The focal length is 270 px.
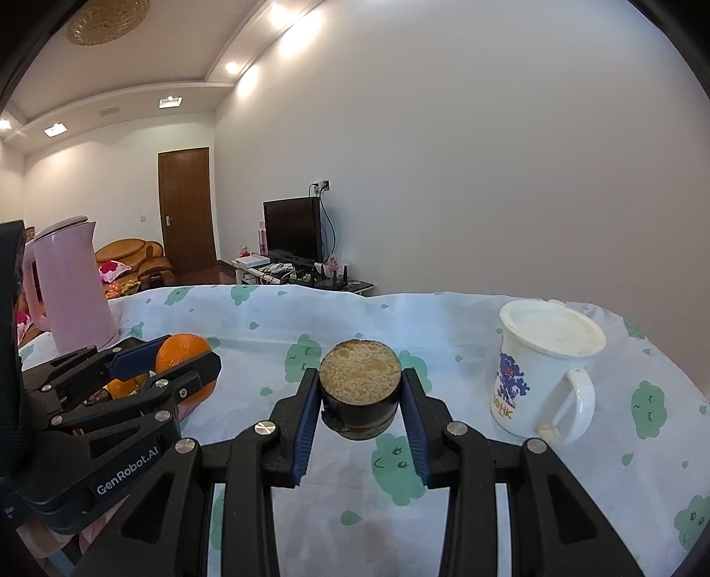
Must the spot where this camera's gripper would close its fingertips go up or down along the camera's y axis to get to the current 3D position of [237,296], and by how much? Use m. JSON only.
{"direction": "up", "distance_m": 0.050}

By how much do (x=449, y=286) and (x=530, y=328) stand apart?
1146 mm

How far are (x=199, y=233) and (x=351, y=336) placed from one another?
14.440 feet

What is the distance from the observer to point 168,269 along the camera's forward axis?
277.0 centimetres

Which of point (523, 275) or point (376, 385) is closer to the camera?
point (376, 385)

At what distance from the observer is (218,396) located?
24.6 cm

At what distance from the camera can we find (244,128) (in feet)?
8.071

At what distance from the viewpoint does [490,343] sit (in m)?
0.281

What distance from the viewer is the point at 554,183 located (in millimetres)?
781

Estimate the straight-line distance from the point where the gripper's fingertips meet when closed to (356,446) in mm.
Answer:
100

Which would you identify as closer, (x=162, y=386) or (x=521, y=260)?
(x=162, y=386)

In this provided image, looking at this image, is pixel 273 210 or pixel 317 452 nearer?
pixel 317 452

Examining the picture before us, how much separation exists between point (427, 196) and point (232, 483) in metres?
1.360

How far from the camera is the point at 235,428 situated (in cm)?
20.8

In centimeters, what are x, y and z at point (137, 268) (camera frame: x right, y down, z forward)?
(-289.6, -49.2, 266.0)

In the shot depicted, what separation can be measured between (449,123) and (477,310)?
45.02 inches

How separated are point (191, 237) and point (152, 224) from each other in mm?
726

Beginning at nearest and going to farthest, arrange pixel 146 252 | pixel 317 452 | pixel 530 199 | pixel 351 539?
pixel 351 539, pixel 317 452, pixel 530 199, pixel 146 252

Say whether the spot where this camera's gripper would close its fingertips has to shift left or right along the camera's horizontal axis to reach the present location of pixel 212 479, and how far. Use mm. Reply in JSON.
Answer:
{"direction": "left", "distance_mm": 45}

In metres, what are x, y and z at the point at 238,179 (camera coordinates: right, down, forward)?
(-1.445, -1.525, 2.794)

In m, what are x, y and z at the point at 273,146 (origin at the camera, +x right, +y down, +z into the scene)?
(-0.780, -1.456, 2.090)

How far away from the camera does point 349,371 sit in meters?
0.113

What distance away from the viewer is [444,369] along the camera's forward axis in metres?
0.278

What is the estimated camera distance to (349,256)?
5.692 feet

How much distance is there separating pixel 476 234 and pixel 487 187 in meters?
0.217

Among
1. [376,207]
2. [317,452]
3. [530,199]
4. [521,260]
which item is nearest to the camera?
[317,452]

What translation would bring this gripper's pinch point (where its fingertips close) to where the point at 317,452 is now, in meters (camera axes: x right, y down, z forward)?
(-0.034, 0.078, 0.061)
